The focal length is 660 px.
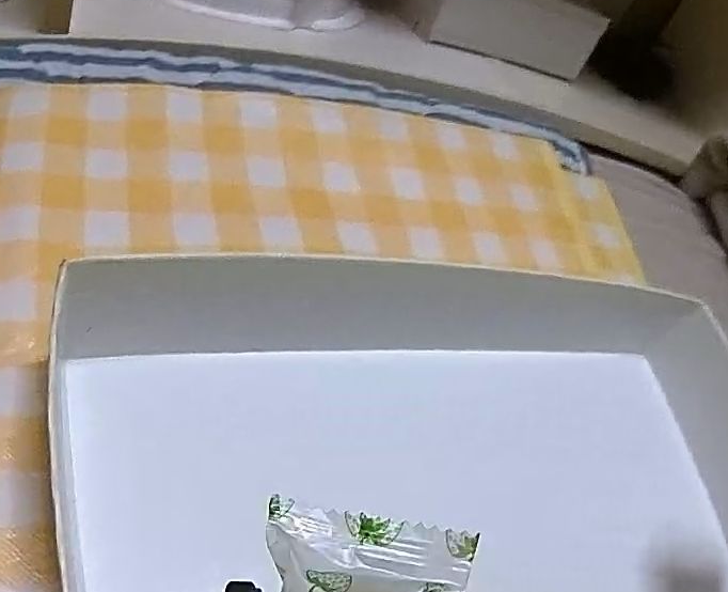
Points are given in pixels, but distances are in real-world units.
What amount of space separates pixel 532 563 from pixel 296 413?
0.107m

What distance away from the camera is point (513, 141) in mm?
412

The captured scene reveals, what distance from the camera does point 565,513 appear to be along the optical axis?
0.262 meters

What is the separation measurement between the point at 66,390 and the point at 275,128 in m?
0.172

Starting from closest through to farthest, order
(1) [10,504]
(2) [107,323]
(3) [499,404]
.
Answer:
(1) [10,504], (2) [107,323], (3) [499,404]

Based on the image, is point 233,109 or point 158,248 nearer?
point 158,248

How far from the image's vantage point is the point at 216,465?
8.62 inches

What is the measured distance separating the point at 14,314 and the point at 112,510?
0.267 ft

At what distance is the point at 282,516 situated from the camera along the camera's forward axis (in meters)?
0.120

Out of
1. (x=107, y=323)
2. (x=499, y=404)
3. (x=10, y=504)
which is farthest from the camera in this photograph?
(x=499, y=404)

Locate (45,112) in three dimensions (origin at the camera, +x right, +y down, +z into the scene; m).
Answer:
(-0.143, -0.090, 0.283)

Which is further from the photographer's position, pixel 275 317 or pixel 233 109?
pixel 233 109

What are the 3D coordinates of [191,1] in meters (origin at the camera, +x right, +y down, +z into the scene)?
(-0.104, -0.190, 0.393)

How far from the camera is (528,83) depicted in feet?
1.665

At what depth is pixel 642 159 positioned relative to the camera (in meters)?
0.536

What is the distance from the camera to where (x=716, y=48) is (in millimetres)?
682

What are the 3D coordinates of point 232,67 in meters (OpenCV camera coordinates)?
(-0.071, -0.130, 0.364)

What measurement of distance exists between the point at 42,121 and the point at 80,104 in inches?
0.88

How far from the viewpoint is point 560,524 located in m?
0.258

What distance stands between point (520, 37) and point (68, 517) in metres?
0.468

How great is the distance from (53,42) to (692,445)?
397mm

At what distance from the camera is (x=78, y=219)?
25.5cm
